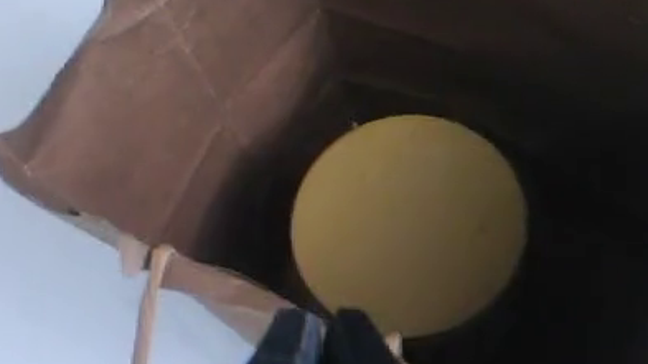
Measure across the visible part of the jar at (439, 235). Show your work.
True size ≈ 8.8 cm
Edge pixels: (302, 179), (515, 267)
Size in the image = √((515 − 302)² + (267 − 179)²) = 230 px
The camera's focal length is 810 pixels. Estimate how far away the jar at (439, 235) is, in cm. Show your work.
Depth = focal length × true size / size in the image = 810 × 8.8 / 230 = 31.0 cm
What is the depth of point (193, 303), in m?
0.491
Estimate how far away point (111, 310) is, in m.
0.500
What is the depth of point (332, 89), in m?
0.408
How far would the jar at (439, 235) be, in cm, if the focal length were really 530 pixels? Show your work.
Depth = focal length × true size / size in the image = 530 × 8.8 / 230 = 20.3 cm
